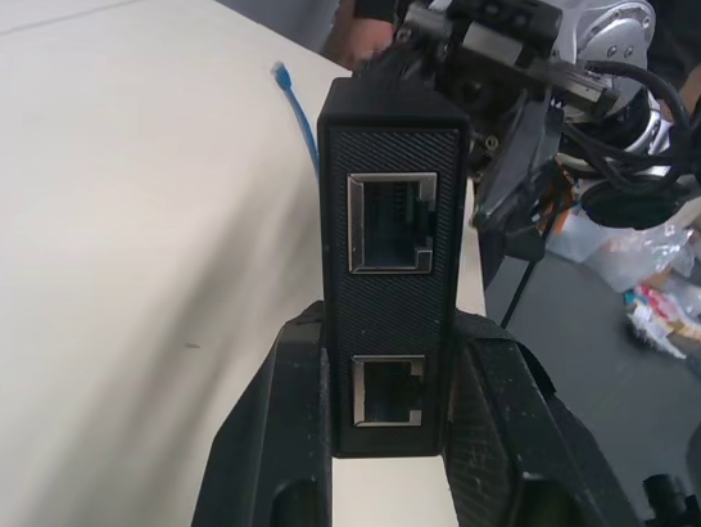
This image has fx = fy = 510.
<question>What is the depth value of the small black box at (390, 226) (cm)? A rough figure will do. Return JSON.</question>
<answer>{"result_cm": 8}</answer>
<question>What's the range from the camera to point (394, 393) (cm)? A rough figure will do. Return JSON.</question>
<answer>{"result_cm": 8}</answer>
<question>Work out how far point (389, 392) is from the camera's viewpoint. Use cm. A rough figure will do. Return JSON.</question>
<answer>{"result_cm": 8}</answer>
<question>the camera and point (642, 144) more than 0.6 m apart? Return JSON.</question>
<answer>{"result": false}</answer>
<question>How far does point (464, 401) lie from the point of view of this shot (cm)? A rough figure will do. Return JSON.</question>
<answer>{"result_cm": 8}</answer>
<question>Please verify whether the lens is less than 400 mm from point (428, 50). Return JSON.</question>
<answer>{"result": true}</answer>
